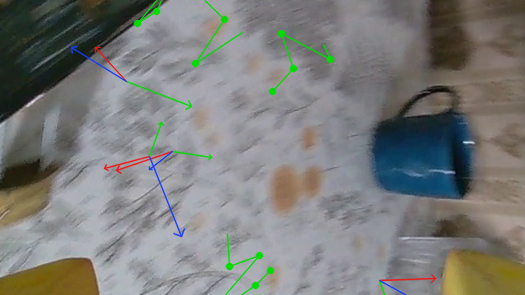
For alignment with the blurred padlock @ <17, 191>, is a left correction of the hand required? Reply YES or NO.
YES
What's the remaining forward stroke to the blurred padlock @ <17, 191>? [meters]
0.081 meters
